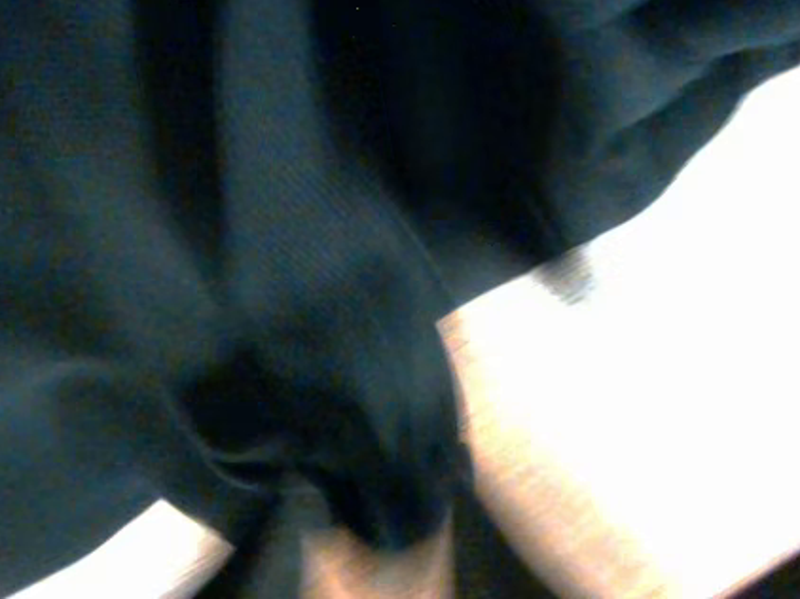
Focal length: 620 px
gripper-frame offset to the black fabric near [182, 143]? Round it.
left 4 cm / up 4 cm / forward 4 cm
